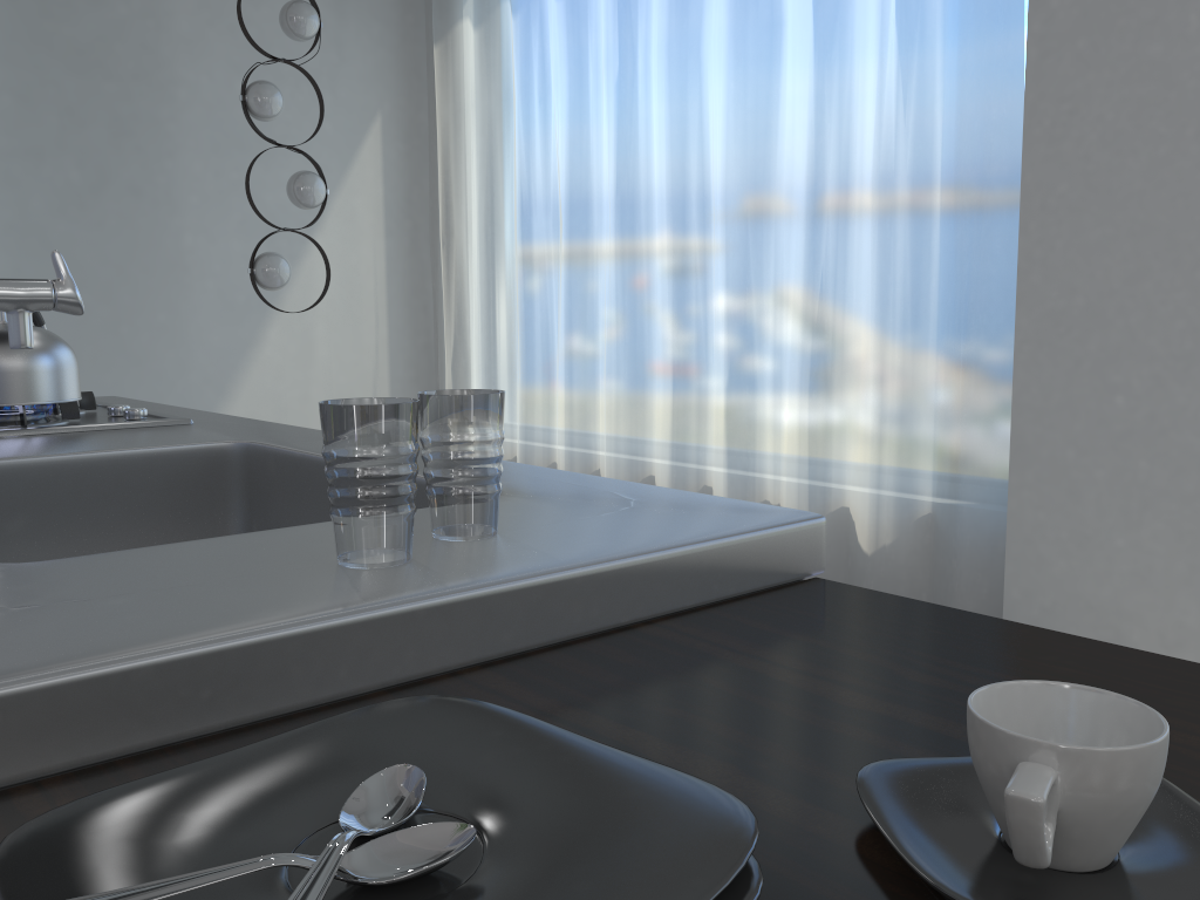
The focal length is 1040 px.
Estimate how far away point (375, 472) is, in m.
0.73
